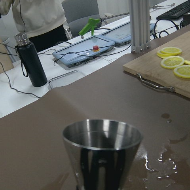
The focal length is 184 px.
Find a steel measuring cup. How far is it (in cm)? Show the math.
Position in the image: (102, 158)
Edges: (67, 154), (135, 154)
Apparent size = 135 - 67 = 68 px
Real size ≈ 6.6 cm
Depth = focal length * real size / apparent size = 184 * 6.6 / 68 = 17.9 cm
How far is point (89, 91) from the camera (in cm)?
51.3
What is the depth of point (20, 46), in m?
0.714
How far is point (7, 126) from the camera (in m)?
0.460
